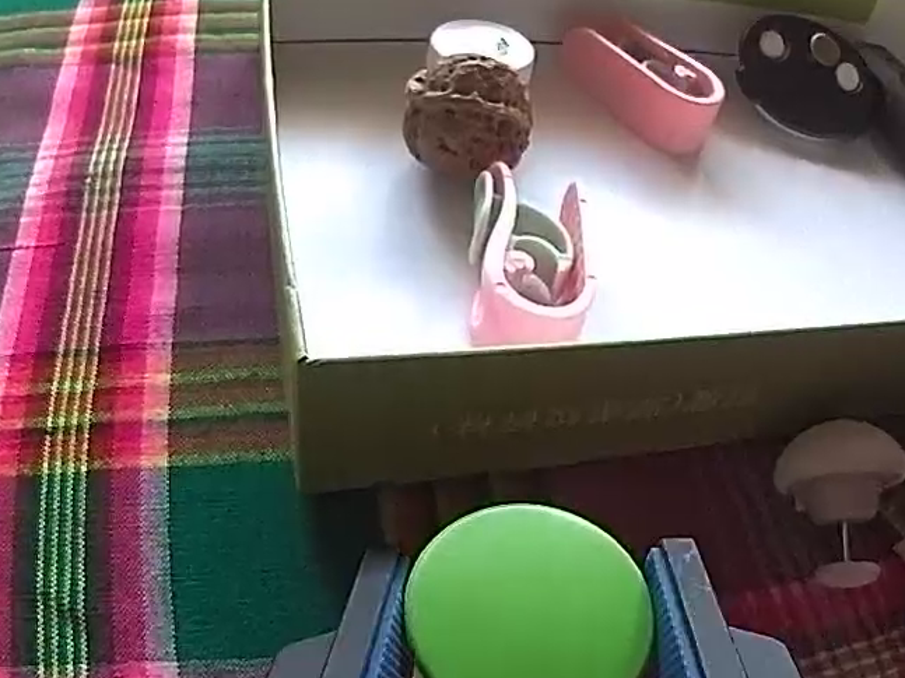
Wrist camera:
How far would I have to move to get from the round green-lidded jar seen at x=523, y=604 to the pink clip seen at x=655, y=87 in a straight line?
About 6.1 inches, straight-line.
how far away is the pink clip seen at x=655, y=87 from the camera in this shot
It's 8.5 inches away.
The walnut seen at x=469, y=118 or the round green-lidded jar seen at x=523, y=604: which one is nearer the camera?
The round green-lidded jar, it seems.
